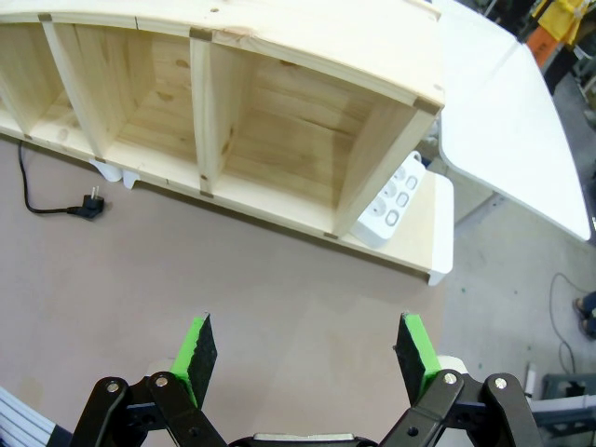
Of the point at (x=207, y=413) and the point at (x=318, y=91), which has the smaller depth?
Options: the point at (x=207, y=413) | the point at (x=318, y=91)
the point at (x=207, y=413)
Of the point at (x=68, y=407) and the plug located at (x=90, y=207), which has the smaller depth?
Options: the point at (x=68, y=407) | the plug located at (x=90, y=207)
the point at (x=68, y=407)
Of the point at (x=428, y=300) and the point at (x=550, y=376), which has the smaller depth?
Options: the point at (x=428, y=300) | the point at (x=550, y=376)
the point at (x=428, y=300)
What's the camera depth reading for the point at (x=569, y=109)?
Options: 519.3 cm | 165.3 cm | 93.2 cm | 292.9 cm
292.9 cm
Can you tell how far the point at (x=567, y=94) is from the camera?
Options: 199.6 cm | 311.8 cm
311.8 cm
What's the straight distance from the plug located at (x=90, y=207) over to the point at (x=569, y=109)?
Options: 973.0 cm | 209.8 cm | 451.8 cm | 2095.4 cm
451.8 cm
